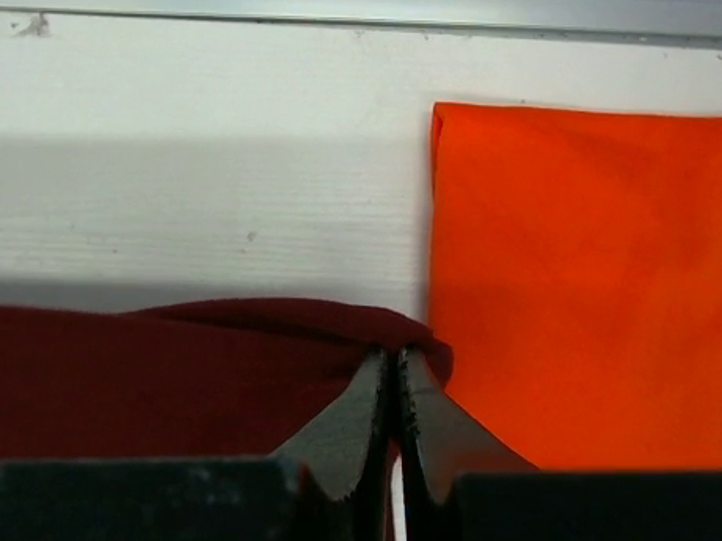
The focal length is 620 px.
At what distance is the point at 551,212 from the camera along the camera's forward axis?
311mm

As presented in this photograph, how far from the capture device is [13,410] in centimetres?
29.9

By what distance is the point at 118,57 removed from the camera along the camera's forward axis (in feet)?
1.095

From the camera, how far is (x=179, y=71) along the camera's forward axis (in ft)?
1.097

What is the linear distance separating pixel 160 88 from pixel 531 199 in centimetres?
20.4

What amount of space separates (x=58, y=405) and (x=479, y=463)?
0.266 meters

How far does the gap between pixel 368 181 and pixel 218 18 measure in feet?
0.404

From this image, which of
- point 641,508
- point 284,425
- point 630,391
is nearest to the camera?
point 641,508

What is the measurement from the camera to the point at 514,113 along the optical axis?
319 millimetres

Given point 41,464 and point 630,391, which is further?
point 630,391

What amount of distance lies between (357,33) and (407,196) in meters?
0.094

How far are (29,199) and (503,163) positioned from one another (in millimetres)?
247

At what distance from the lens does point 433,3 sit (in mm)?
343

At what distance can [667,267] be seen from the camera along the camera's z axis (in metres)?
0.312

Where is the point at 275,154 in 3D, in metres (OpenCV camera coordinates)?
(-0.045, -0.062, 0.335)

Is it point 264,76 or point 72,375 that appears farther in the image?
point 264,76

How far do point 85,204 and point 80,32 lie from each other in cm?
9.2

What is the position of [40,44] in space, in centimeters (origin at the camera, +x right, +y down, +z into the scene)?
(-16.9, -11.9, 33.3)

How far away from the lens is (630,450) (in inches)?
12.18

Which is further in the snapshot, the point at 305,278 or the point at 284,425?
the point at 305,278

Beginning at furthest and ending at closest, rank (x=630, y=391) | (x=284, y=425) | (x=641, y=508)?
1. (x=630, y=391)
2. (x=284, y=425)
3. (x=641, y=508)

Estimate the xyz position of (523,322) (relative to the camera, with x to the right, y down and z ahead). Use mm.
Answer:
(82, 26, 308)

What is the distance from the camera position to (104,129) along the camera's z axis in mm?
333
